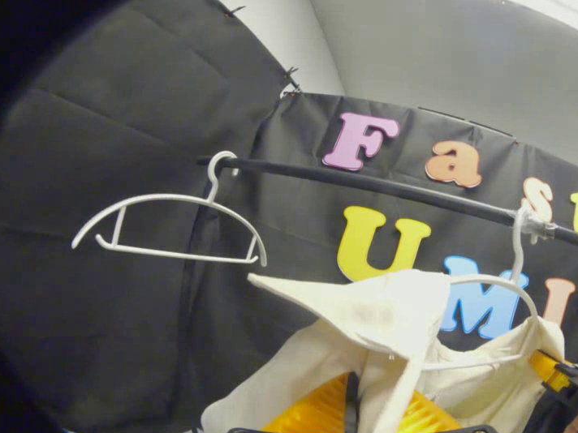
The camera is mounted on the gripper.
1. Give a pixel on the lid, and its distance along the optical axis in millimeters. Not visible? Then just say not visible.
not visible
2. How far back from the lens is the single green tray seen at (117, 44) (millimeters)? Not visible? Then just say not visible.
not visible
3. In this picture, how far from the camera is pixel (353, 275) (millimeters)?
approx. 932 millimetres
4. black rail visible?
yes
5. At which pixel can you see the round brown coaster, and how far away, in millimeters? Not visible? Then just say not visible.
not visible
